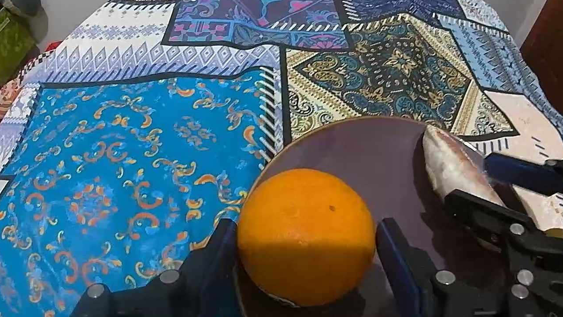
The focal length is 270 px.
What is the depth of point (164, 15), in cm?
23.4
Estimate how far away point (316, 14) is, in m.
0.297
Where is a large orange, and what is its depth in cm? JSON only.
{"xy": [304, 229], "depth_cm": 9.8}
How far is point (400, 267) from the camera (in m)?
0.081
